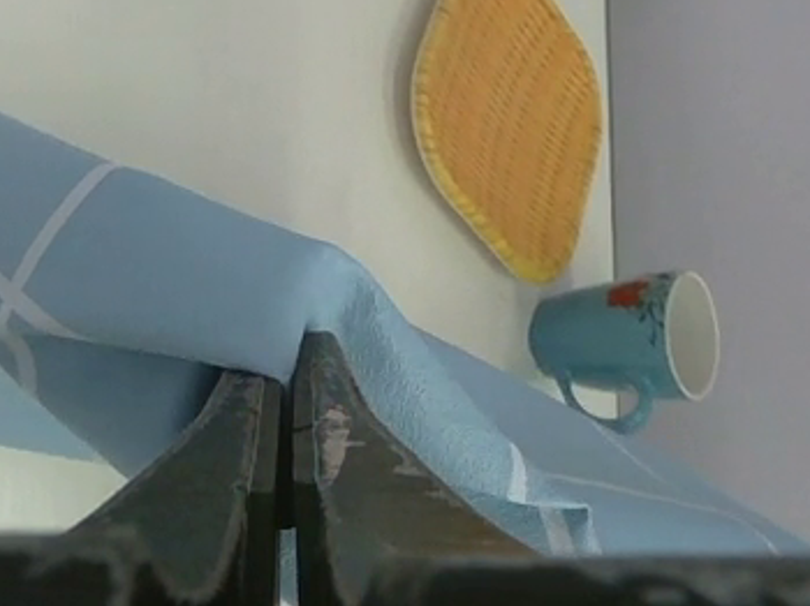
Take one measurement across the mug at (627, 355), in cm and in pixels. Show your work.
Real size ~ 11.6 cm
Edge pixels: (544, 373), (718, 337)
Apparent size = sqrt((718 - 544)**2 + (373 - 337)**2) = 178 px
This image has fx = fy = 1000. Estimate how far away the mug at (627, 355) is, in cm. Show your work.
Distance from the camera = focal length * real size / apparent size = 1000 * 11.6 / 178 = 65.2 cm
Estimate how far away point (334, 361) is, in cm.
12.7
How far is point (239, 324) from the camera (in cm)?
13.4
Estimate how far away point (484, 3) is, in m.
0.65
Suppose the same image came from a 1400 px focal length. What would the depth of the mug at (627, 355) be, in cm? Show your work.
Distance from the camera = focal length * real size / apparent size = 1400 * 11.6 / 178 = 91.2 cm
